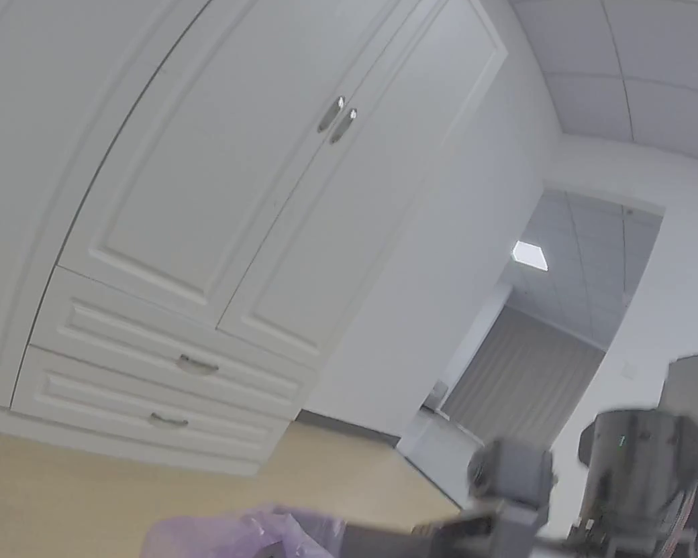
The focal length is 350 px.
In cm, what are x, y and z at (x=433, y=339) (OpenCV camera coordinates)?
(57.9, 39.1, 235.7)

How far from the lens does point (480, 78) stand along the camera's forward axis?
3.797ft

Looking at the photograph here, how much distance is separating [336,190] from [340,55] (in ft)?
1.130

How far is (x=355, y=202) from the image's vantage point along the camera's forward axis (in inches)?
38.58

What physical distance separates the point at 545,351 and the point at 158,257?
689.9 cm

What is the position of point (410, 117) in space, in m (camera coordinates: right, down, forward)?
(0.184, -0.475, 1.018)

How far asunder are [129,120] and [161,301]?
1.270 feet

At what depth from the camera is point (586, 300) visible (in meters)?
4.916

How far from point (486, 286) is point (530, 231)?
2470 millimetres

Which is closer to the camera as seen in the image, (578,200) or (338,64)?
(338,64)

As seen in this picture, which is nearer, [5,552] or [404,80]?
[5,552]

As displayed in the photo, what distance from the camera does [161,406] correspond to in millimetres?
761

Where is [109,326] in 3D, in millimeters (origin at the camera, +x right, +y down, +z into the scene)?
(-516, 80, 643)

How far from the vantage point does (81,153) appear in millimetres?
548

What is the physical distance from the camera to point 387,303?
197.8 cm

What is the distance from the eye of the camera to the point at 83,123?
21.17 inches

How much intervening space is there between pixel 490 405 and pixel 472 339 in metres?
1.305

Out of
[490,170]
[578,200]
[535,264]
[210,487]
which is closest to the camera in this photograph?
[210,487]

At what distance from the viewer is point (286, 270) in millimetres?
902

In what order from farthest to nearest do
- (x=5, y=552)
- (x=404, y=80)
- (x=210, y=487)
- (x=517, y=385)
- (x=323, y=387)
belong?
(x=517, y=385) > (x=323, y=387) > (x=404, y=80) > (x=210, y=487) > (x=5, y=552)

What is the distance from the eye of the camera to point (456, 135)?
1.148 metres

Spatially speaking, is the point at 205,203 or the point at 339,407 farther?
the point at 339,407

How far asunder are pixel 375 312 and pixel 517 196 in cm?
145.5
